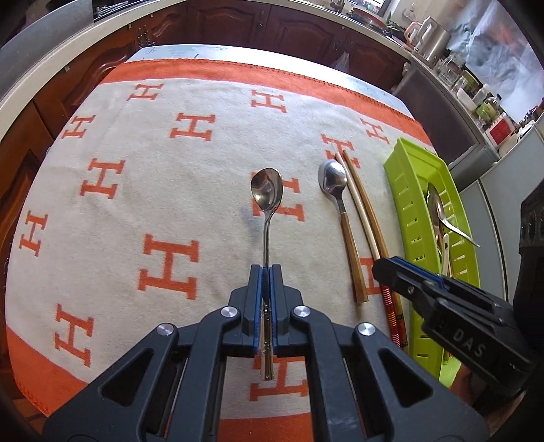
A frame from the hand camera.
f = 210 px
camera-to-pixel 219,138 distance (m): 0.203
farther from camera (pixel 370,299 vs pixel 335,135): pixel 335,135
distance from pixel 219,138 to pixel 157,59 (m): 0.260
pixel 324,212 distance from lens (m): 0.191
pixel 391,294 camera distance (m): 0.164
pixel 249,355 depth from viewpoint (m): 0.066
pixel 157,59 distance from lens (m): 0.264
